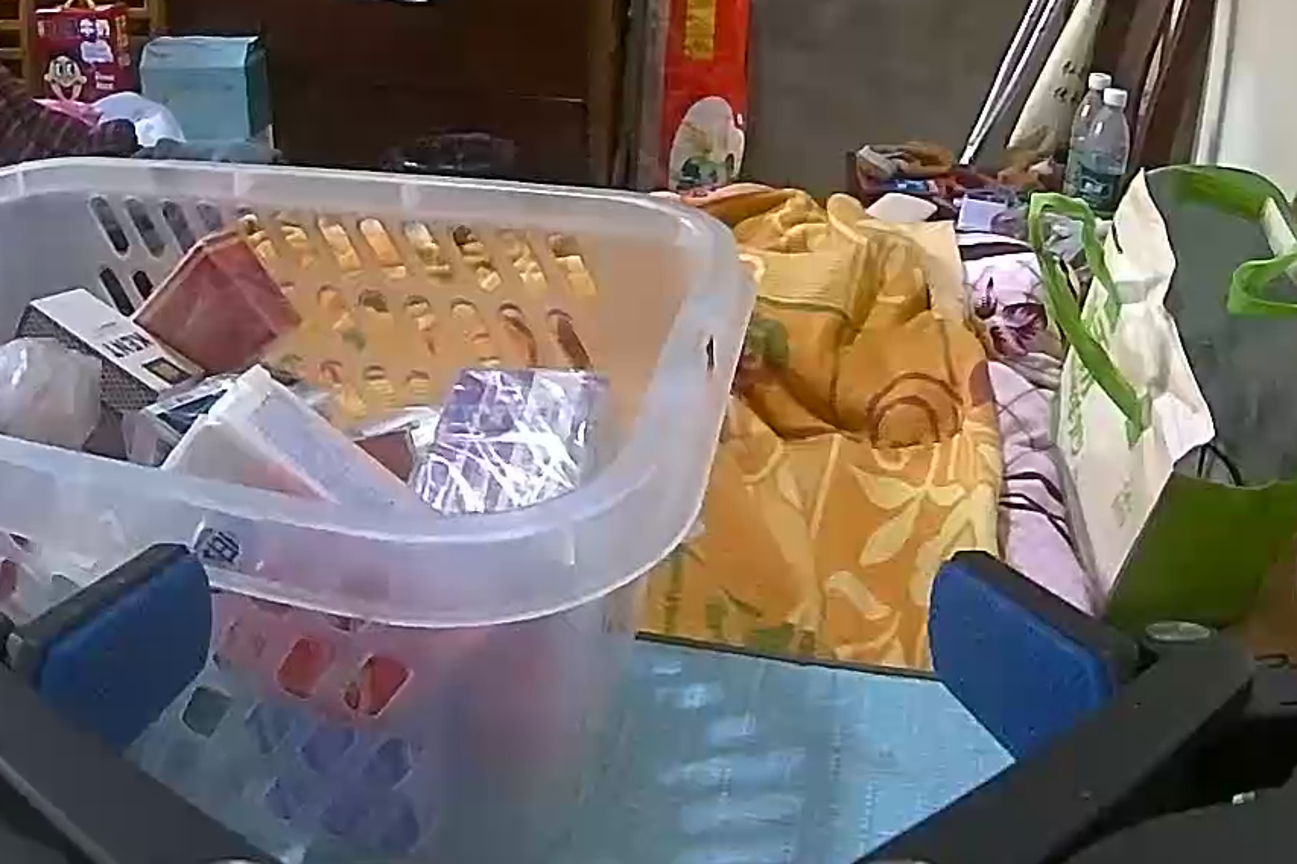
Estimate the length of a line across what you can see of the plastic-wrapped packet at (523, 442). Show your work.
True span ≈ 3.9 cm
Edge pixels: (434, 439), (594, 446)
Apparent span = √((594 - 434)² + (446 - 439)²) = 160 px
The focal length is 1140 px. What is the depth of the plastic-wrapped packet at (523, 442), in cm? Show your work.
Depth = focal length × true span / apparent span = 1140 × 3.9 / 160 = 27.8 cm
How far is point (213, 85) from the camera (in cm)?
251.1
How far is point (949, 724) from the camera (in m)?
0.309
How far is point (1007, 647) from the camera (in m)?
0.103
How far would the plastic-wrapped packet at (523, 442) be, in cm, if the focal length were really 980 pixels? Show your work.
Depth = focal length × true span / apparent span = 980 × 3.9 / 160 = 23.9 cm
